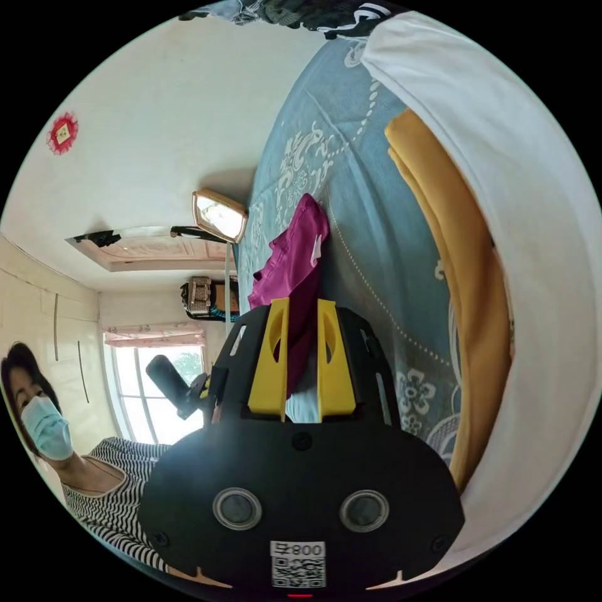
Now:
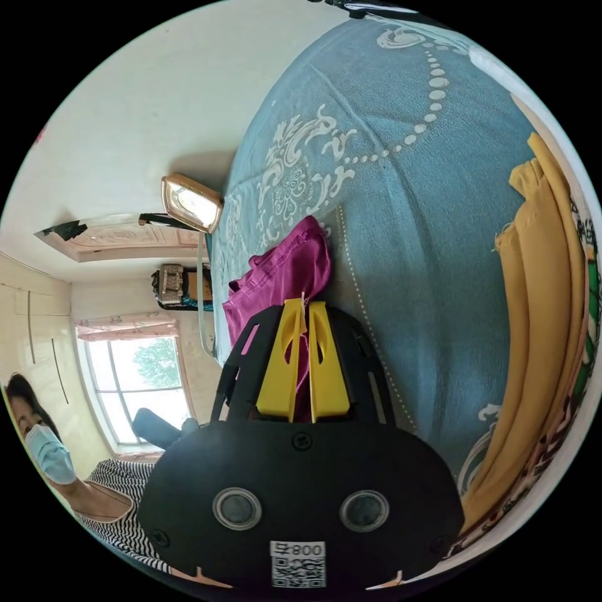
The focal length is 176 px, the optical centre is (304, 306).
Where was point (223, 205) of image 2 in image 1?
[248, 215]
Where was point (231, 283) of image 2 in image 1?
[255, 274]
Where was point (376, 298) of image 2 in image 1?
[349, 229]
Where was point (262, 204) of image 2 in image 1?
[279, 203]
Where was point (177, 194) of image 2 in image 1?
[206, 207]
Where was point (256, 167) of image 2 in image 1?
[273, 176]
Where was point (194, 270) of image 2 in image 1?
[221, 282]
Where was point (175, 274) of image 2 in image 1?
[203, 285]
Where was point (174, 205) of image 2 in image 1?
[204, 218]
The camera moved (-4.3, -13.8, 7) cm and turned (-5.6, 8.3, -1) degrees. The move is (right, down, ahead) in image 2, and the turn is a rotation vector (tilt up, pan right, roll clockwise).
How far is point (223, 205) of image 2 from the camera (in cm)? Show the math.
Same point in image 1: (248, 215)
Lens distortion: too large to triangulate
Depth by eye ≈ 98.8 cm
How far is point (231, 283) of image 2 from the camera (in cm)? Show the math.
Same point in image 1: (255, 274)
Lens distortion: small
Without the rotation = (255, 274) rotated by (5.6, -8.3, 1) degrees = (225, 252)
Parallax in y = 252 - 283 = -31 px
Pixels from centre = 252 - 306 = -54 px
Depth = (focal length * move down - pixels from centre * move ahead) / parallax = (176 * (-13.8) - (-54) * 7) / (-31) = (-2428.8 - (-378)) / (-31) = -2050.8 / (-31) = 66.2 cm
